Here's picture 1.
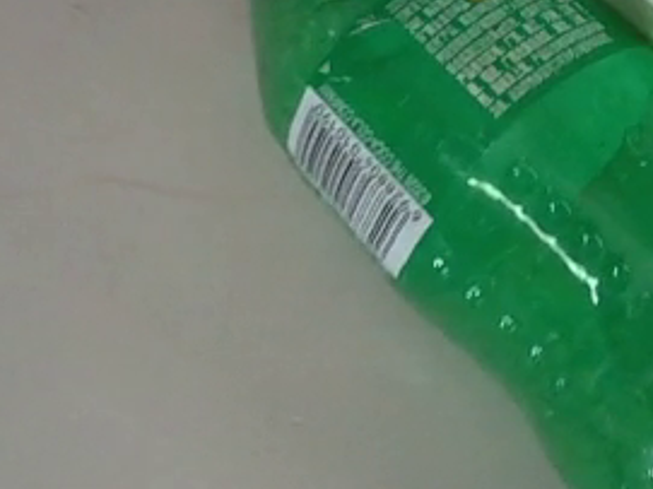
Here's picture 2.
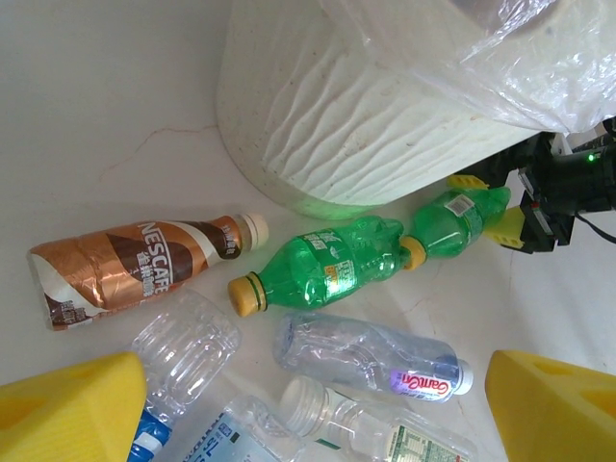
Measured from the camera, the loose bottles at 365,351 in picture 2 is 29.8 centimeters away.
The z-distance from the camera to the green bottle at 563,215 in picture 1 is 13.6 centimeters.
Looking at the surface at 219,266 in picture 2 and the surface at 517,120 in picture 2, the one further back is the surface at 219,266 in picture 2.
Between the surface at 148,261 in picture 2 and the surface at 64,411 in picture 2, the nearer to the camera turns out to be the surface at 64,411 in picture 2.
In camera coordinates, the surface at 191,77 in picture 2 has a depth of 36.2 centimeters.
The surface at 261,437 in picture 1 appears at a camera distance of 19.4 centimeters.
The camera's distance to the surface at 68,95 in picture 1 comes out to 22.3 centimeters.
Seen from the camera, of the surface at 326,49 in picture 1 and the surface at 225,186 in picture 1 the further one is the surface at 225,186 in picture 1.
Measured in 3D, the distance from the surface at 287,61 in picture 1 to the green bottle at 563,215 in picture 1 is 5.3 centimeters.
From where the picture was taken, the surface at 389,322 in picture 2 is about 37.1 centimeters away.
